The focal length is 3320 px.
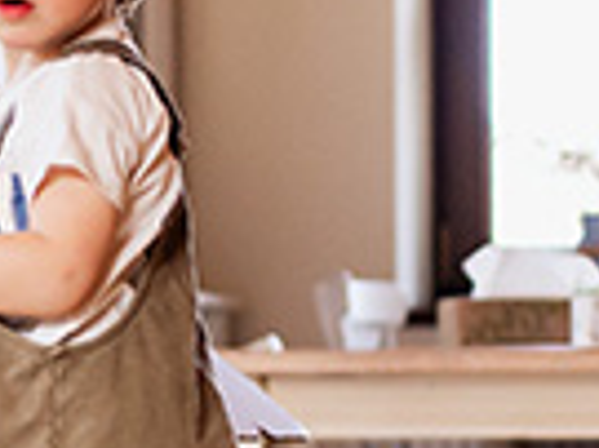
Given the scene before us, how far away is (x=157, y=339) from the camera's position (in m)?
1.71

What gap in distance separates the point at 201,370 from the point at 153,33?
399cm

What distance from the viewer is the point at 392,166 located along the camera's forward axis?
5735 mm

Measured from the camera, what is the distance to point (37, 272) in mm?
1645

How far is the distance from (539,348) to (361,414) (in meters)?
0.33

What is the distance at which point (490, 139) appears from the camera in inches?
235

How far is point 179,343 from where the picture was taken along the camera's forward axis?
173 centimetres

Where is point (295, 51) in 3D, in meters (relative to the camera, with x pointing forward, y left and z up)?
(5.79, 0.01, 0.30)

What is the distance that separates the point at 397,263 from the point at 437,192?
280 millimetres

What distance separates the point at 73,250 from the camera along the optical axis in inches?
65.0

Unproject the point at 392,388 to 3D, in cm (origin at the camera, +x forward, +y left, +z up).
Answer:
(385, -11, -19)

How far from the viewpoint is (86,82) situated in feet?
5.60

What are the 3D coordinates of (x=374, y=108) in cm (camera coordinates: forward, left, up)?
(576, -13, 20)

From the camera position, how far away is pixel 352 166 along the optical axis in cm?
576

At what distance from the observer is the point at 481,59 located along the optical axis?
19.6 ft
